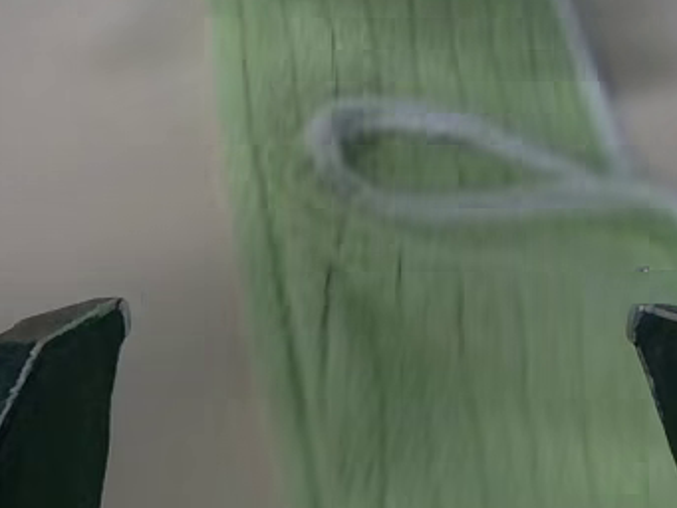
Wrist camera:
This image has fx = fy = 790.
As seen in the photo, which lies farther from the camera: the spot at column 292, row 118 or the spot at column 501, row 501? the spot at column 292, row 118
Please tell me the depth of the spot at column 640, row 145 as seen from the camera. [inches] roughly 8.7 in
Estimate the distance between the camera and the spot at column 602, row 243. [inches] roughly 8.2 in
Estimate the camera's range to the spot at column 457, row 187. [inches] roughly 8.2 in
